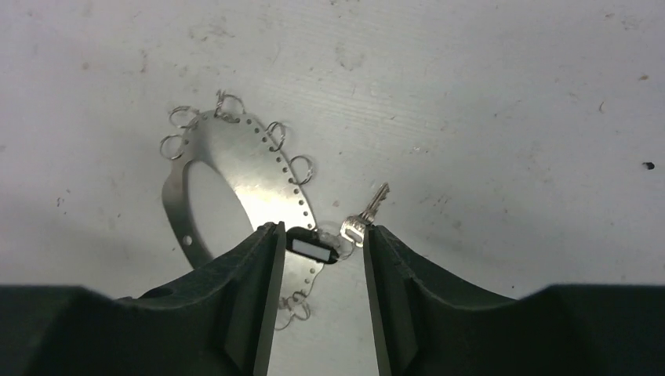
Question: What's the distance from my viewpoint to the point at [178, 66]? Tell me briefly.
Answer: About 11.3 inches.

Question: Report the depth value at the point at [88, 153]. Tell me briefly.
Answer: The point at [88, 153] sits about 12.2 inches away.

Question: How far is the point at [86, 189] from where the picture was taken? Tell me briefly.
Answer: Maybe 12.4 inches.

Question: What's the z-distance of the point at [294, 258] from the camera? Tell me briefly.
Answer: The camera is 10.9 inches from the point at [294, 258].

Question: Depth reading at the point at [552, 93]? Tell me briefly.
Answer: The depth is 9.1 inches.

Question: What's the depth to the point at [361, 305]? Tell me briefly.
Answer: It's 10.5 inches away.

